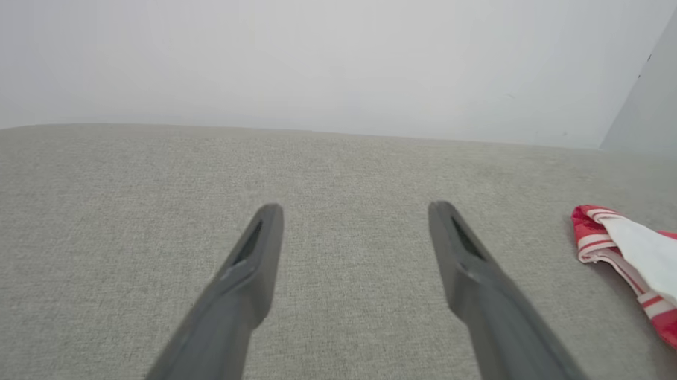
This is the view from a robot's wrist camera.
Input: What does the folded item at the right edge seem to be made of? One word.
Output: Fabric
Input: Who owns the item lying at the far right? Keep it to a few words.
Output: Can't tell from the photo.
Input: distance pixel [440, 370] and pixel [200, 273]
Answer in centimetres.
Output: 16.1
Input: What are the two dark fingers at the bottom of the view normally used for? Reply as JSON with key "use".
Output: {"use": "gripping objects"}
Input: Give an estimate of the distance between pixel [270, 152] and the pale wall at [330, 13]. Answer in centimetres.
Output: 25.8
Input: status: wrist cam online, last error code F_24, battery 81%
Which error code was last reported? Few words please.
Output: Error code F_24
